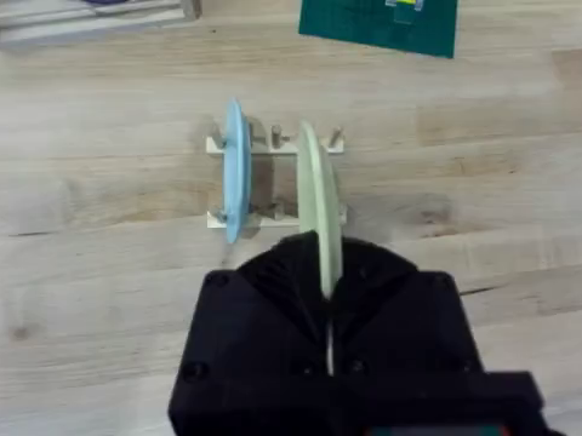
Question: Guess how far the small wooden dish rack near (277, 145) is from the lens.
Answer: 40.2 centimetres

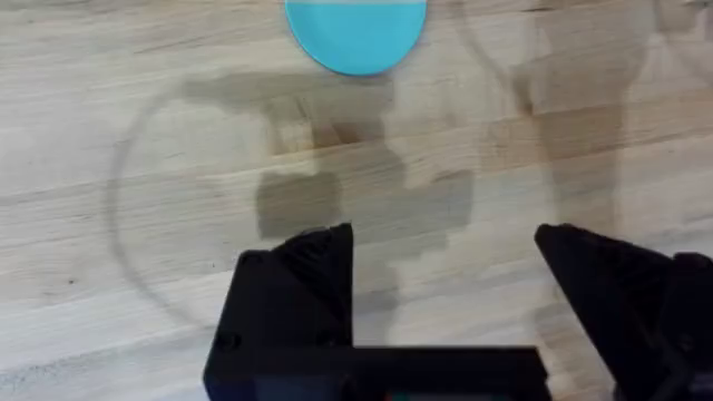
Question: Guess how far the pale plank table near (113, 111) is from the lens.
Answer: 31.2 centimetres

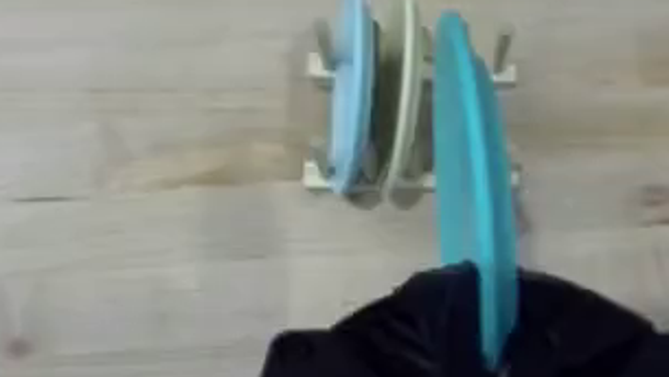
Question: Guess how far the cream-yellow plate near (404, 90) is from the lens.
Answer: 38.9 centimetres

